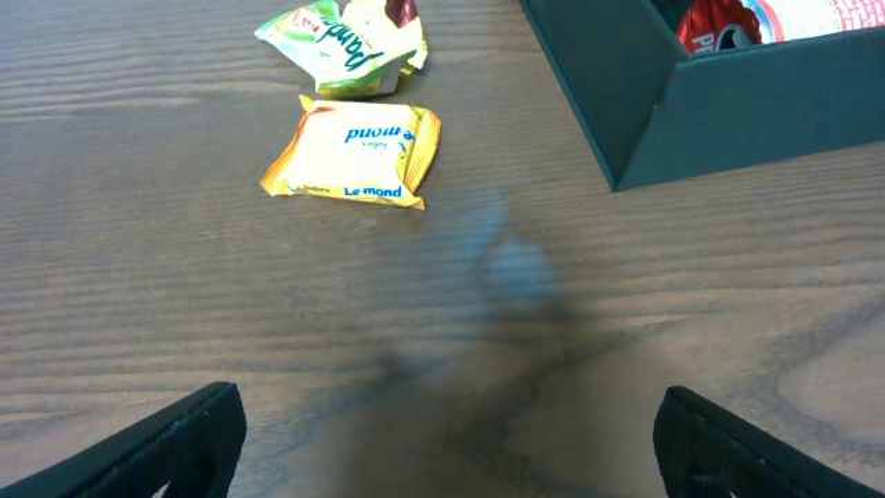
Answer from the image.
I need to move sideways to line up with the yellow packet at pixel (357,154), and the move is 4.2 centimetres to the left.
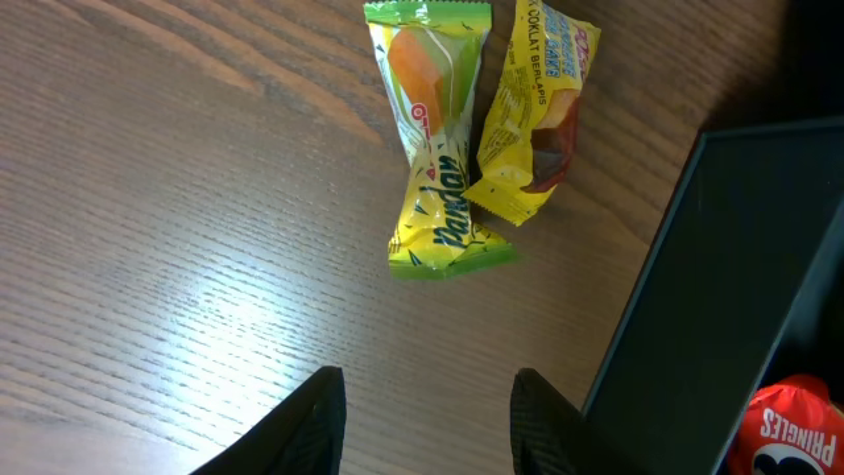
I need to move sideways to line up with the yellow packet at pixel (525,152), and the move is 4.3 centimetres to the right.
